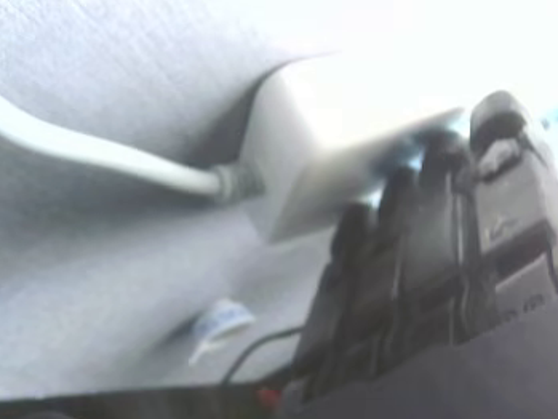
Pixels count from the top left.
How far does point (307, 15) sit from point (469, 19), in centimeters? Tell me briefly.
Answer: Point (469, 19) and point (307, 15) sit about 7.3cm from each other.
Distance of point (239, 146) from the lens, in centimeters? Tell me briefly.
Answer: Point (239, 146) has a depth from the camera of 19.1cm.
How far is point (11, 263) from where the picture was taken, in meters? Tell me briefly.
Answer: The depth of point (11, 263) is 0.188m.
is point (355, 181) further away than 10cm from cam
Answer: yep
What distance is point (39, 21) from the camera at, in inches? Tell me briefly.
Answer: The distance between the lens and point (39, 21) is 4.6in.
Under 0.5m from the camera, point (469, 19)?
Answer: yep
